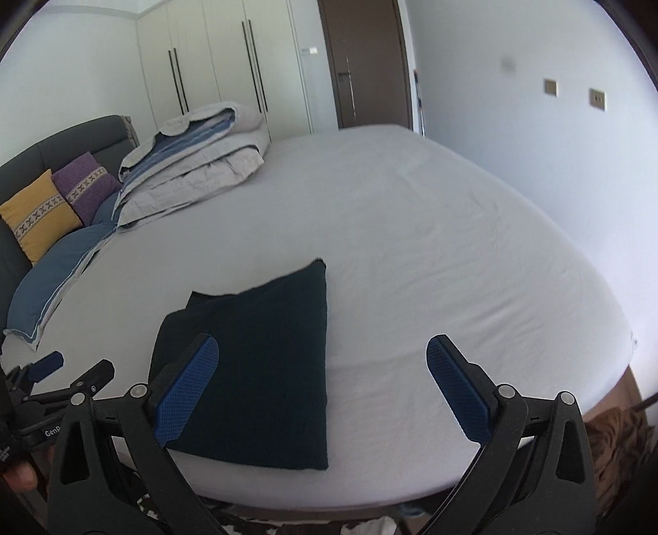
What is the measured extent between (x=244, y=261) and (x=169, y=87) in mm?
2911

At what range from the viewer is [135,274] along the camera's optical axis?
55.7 centimetres

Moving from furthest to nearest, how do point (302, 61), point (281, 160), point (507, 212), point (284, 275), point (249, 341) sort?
point (302, 61)
point (281, 160)
point (507, 212)
point (284, 275)
point (249, 341)

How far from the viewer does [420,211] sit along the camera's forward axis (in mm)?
655

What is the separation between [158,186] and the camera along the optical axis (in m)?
0.855

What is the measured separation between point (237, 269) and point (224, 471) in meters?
0.401

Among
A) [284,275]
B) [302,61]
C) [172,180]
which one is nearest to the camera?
[284,275]

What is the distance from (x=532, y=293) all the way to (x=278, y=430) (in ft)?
1.639

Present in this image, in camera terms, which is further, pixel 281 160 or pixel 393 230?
pixel 281 160

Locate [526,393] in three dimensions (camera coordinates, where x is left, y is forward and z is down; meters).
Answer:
(-0.283, 0.242, 0.181)

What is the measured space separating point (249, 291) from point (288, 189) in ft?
1.751

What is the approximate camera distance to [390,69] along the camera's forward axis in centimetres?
239.0

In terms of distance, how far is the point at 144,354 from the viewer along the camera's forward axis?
35.6cm

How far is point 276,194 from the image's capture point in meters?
0.850

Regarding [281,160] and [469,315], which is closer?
[469,315]

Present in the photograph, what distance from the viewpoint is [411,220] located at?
2.027 ft

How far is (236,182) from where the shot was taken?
99.2cm

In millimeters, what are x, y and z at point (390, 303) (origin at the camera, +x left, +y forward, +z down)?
(-105, 413, 60)

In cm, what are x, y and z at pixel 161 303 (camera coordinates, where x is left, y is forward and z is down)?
(36.6, 46.0, 7.8)

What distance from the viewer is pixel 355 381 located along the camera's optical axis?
31.2 centimetres

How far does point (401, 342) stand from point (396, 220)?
0.362m

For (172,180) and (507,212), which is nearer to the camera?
(507,212)

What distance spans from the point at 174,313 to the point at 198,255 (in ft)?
0.685
